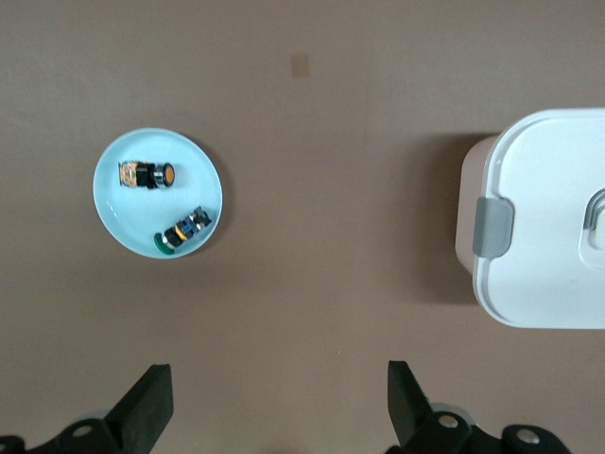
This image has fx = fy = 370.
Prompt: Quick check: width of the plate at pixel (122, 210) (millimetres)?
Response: 185 mm

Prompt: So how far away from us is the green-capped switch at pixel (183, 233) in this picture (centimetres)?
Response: 51.0 cm

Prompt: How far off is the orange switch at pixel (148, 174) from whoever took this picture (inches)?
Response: 19.5 in

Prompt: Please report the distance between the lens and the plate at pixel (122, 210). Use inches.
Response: 21.1 in

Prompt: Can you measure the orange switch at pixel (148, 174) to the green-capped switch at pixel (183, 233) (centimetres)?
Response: 9.2 cm

